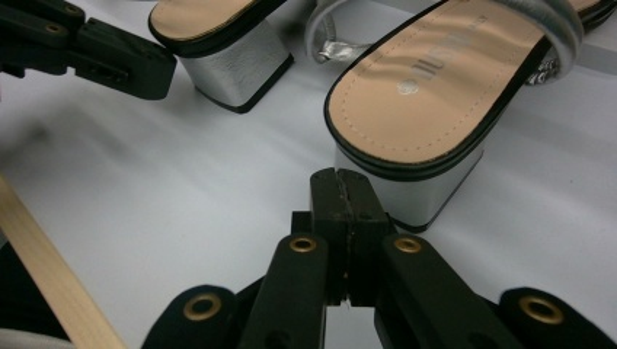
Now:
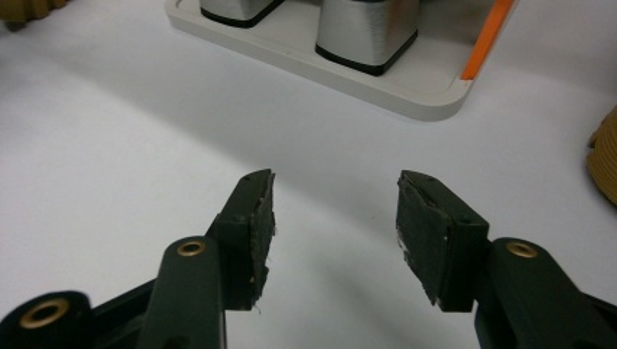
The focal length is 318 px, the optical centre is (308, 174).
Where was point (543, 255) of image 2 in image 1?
on the gripper
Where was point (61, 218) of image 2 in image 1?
[228, 166]
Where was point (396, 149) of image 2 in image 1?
[590, 107]
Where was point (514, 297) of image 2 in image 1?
on the gripper
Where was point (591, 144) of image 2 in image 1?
out of view
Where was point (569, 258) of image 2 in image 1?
out of view
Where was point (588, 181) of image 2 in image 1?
out of view
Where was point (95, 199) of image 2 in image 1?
[257, 149]
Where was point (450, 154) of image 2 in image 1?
out of view
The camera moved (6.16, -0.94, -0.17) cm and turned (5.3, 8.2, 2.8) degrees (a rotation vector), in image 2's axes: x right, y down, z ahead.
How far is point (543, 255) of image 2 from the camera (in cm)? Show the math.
Match in image 1: it moves with the camera, so can't triangulate
Depth ≈ 6.4 cm
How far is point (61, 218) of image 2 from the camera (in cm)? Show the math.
Match in image 1: (228, 166)
Lens distortion: small
With the camera's turn undone = (228, 166) rotated by (-5.3, -8.2, -2.8) degrees = (178, 201)
Disparity in x = 178 − 61 = 117 px
Pixels from centre = 178 − 308 = -130 px
Depth = (focal length × move right − pixels from centre × move ahead) ÷ disparity = (318 × 6.16 − (-130) × (-0.17)) ÷ 117 = (1958.88 − 22.1) ÷ 117 = 1936.78 ÷ 117 = 16.6 cm
